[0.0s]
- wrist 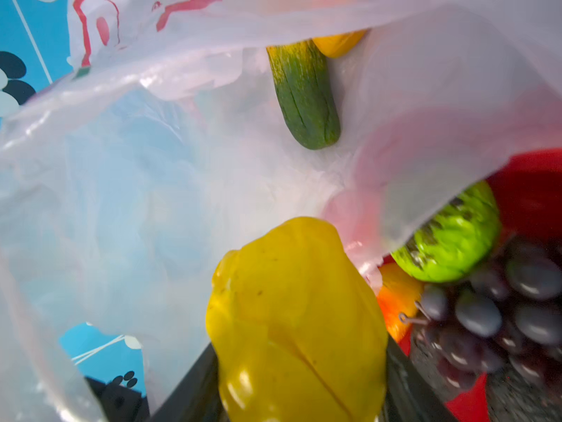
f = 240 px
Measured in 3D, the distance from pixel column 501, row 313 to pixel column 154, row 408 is 24.8 cm.
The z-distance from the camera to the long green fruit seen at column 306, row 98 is 18.9 cm.
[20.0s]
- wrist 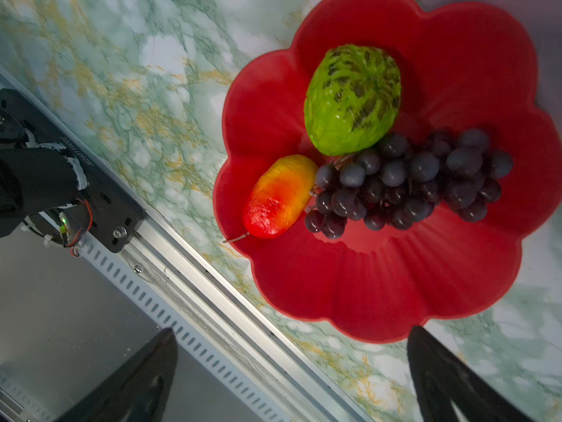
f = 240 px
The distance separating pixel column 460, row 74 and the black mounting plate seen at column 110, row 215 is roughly 36.0 cm.
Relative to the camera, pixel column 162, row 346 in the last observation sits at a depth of 9.1 cm.
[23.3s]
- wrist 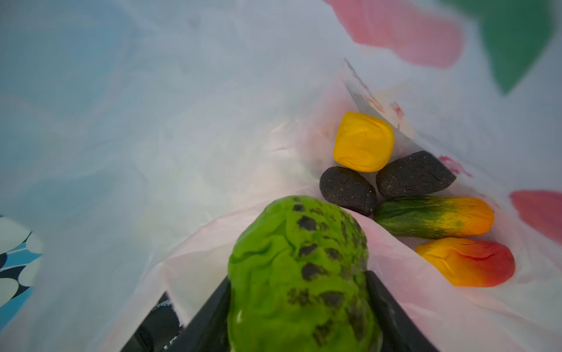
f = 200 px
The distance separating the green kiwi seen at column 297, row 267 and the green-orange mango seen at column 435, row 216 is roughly 21.7 cm.
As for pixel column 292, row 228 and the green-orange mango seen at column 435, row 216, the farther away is the green-orange mango seen at column 435, row 216.
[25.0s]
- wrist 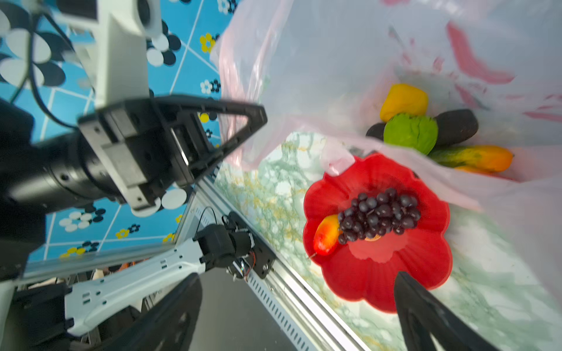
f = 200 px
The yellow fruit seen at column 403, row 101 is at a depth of 32.1 cm.
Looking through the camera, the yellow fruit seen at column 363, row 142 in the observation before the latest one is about 22.9 cm away.
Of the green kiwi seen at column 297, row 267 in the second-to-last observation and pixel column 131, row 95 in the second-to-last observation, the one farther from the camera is pixel column 131, row 95 in the second-to-last observation.
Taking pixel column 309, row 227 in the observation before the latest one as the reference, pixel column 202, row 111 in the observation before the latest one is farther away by 28.2 cm.
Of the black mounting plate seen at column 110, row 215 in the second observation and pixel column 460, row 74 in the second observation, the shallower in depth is pixel column 460, row 74 in the second observation.
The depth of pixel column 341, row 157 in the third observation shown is 24.0 cm.
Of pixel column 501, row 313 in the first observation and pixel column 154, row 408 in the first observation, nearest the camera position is pixel column 501, row 313 in the first observation.
